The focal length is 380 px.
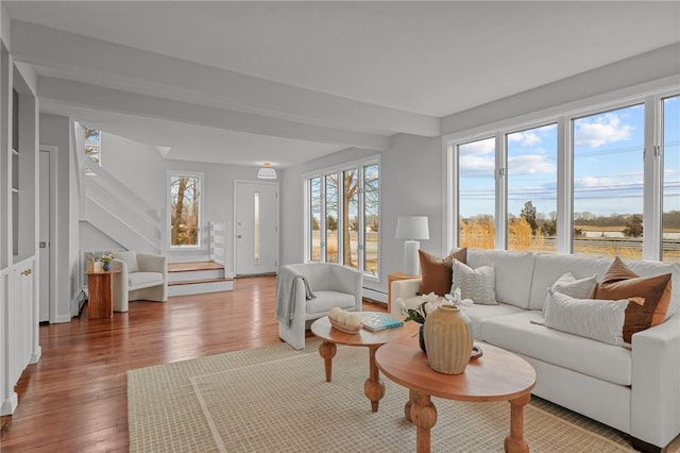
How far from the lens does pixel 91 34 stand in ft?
8.52

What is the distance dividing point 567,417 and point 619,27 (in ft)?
8.31

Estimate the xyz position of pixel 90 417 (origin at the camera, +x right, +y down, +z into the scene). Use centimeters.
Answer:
(-157, 120, 238)

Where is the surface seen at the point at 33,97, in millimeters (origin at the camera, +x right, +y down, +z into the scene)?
(-2624, -1105, 3219)

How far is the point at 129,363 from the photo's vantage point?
3.27 m

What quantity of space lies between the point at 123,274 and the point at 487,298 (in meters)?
4.55

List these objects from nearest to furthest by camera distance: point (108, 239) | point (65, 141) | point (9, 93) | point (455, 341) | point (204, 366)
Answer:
point (455, 341)
point (9, 93)
point (204, 366)
point (65, 141)
point (108, 239)

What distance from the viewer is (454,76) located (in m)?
3.28

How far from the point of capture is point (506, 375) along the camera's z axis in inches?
72.8

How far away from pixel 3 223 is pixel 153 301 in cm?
362

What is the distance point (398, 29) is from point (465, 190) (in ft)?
7.98

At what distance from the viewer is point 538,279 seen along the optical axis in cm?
323

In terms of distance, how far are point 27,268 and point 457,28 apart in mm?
3603

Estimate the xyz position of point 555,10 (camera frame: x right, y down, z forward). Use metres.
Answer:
(1.29, -1.29, 2.25)

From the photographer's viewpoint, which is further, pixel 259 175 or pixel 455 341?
pixel 259 175

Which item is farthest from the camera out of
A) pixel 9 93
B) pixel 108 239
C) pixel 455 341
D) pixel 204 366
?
pixel 108 239

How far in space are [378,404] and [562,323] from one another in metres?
1.32

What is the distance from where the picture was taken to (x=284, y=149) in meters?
6.48

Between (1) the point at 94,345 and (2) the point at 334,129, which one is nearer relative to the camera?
(1) the point at 94,345

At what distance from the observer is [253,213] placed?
27.8 ft

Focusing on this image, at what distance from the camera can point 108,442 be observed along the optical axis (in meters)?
2.10

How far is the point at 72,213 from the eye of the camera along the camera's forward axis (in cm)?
462

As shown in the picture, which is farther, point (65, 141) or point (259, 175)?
point (259, 175)
